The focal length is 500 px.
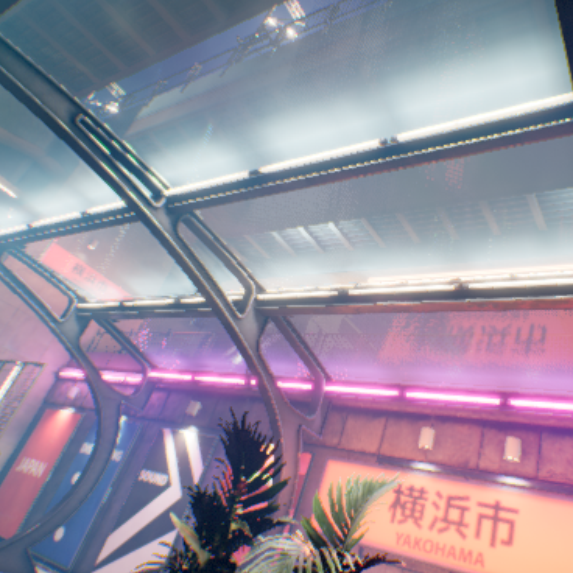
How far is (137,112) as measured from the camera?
2389cm

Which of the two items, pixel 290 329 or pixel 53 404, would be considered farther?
pixel 53 404

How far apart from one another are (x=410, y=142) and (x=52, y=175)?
73.1 ft

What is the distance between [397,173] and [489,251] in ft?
17.9

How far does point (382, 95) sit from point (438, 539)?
42.1ft

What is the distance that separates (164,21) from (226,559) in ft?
54.6

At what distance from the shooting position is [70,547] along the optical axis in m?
16.1

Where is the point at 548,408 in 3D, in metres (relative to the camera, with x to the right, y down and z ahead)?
(5.03, 2.33, 8.95)

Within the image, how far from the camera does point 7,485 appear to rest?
20.1m

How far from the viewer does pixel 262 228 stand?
73.2 ft

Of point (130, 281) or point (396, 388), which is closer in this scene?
point (396, 388)

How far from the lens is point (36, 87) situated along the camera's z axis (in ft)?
25.4

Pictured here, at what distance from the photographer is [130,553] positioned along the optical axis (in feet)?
47.7

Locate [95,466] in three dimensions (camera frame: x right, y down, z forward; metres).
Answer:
(-5.43, 5.25, 15.75)

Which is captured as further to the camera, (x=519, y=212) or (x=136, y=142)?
(x=136, y=142)

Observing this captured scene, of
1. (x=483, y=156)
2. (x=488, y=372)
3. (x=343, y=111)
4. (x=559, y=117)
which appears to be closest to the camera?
(x=559, y=117)

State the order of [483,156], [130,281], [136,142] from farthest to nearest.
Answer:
1. [130,281]
2. [136,142]
3. [483,156]

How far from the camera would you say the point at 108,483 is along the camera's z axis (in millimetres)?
16762

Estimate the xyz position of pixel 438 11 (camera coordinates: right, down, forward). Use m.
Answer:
(4.34, -7.80, 13.43)

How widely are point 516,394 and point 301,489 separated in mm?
5782

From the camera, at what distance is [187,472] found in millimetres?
14947

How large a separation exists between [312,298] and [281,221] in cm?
1171

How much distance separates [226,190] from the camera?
8.46 metres
